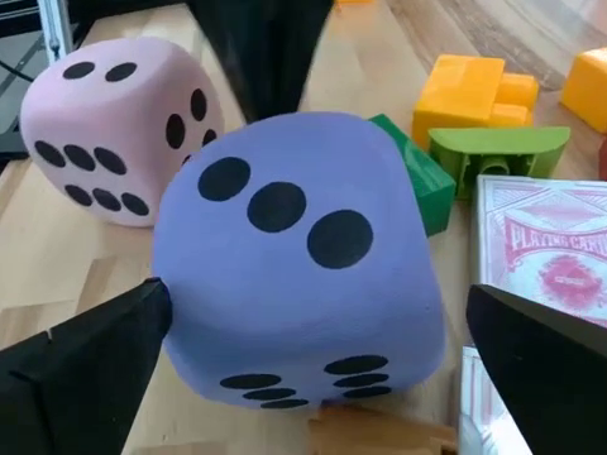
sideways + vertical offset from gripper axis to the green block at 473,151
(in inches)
right by 3.2, then up by 0.9
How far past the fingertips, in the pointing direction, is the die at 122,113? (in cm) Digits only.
9.5
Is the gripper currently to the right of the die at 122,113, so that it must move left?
yes
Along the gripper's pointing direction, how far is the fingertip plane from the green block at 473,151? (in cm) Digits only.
10.0
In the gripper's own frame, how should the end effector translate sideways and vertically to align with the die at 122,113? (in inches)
left by 3.2, then up by 1.6
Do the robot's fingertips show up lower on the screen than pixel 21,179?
yes
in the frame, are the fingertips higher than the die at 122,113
no
